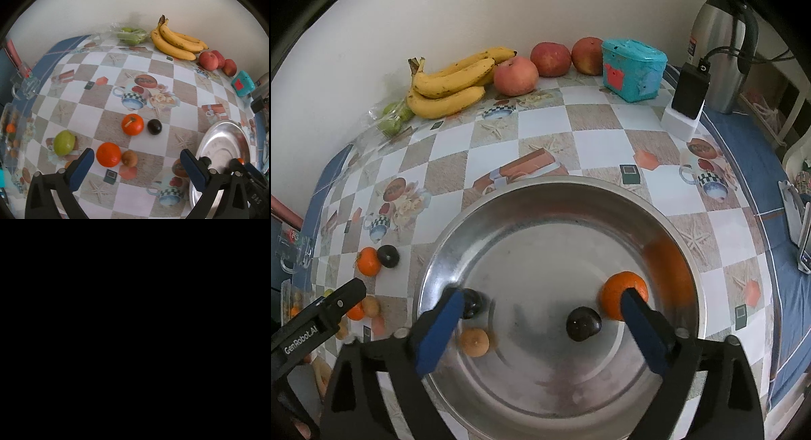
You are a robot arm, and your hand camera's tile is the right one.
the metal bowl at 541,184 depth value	17.1 centimeters
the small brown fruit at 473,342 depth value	14.3 centimeters
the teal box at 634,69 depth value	19.0 centimeters
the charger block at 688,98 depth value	16.3 centimeters
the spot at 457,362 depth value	14.9 centimeters
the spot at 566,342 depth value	15.2 centimeters
